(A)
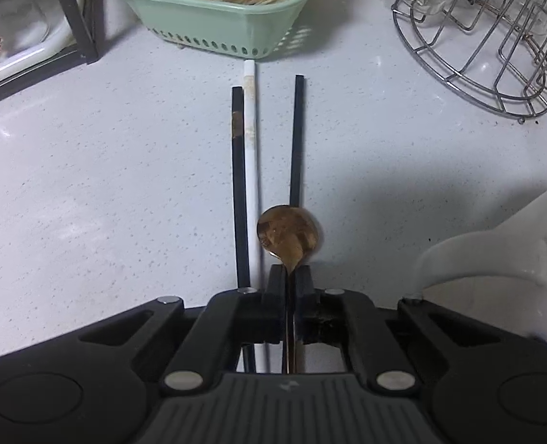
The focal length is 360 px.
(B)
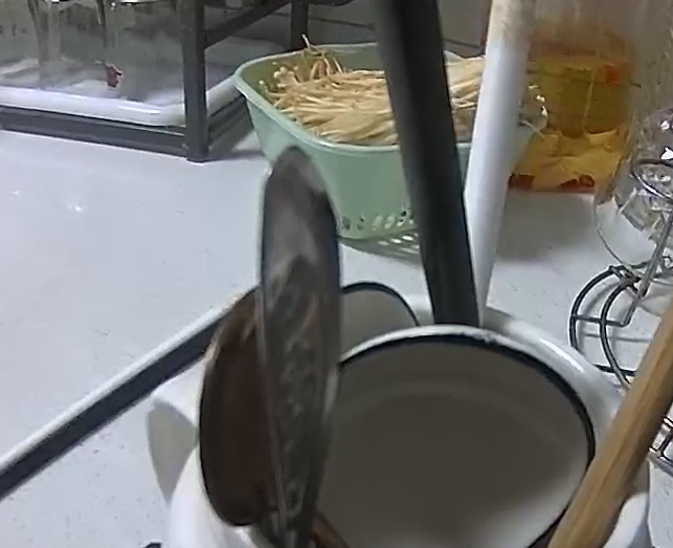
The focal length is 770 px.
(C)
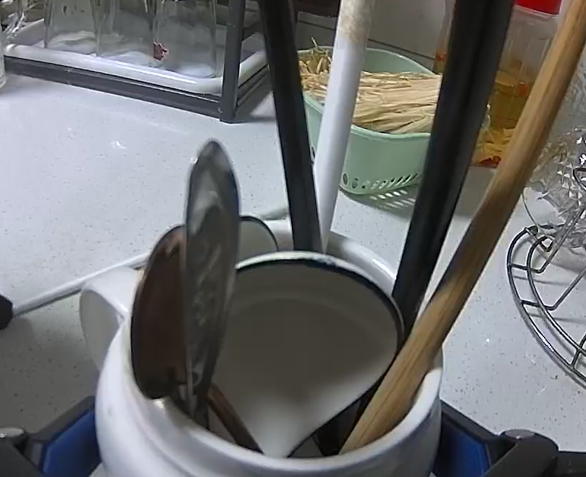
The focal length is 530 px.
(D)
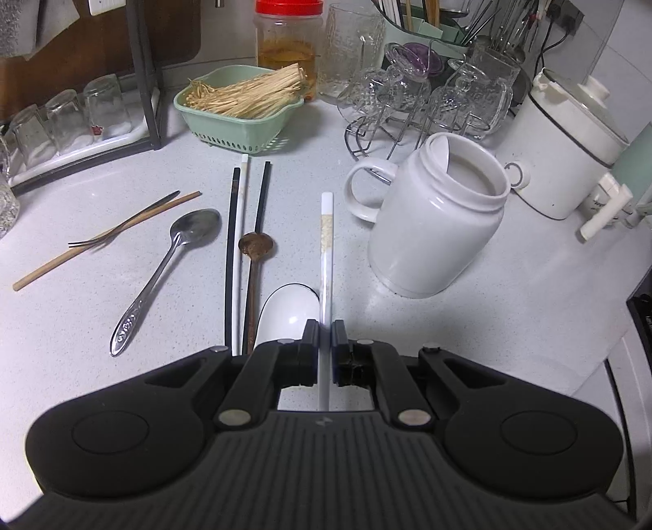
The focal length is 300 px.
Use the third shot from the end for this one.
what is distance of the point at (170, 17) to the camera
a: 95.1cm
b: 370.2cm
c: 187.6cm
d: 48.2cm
d: 48.2cm

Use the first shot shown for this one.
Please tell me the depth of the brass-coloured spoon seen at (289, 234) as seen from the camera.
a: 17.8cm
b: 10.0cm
a: 17.8cm

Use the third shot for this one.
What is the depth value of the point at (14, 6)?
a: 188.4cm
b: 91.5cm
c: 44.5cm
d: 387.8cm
c: 44.5cm

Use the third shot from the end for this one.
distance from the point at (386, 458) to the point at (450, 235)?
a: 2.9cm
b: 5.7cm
a: 2.9cm

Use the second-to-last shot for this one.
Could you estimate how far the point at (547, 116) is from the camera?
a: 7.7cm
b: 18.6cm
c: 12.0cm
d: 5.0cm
a: 7.7cm

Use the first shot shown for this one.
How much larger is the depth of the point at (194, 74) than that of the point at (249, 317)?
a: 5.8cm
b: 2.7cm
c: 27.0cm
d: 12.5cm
d: 12.5cm

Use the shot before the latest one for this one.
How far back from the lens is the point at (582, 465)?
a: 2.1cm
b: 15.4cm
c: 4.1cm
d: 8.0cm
d: 8.0cm

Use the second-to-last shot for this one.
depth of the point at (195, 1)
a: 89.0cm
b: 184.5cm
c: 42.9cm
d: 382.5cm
c: 42.9cm

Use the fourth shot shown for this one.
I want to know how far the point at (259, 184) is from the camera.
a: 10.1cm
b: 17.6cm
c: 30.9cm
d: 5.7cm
c: 30.9cm

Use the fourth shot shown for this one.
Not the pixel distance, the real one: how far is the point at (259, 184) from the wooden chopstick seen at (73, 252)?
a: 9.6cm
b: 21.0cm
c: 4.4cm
b: 21.0cm

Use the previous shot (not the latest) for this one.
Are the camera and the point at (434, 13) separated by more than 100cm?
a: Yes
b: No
b: No

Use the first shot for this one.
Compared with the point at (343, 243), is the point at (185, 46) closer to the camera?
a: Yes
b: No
b: No

